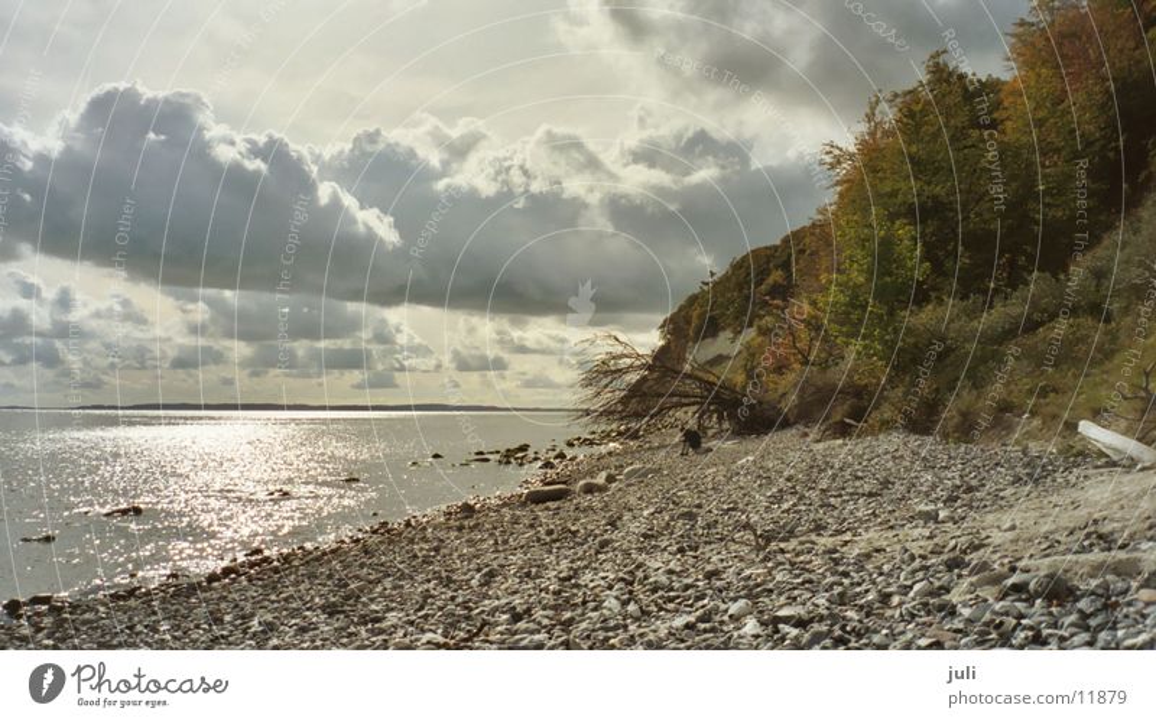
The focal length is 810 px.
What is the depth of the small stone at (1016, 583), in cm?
876.6
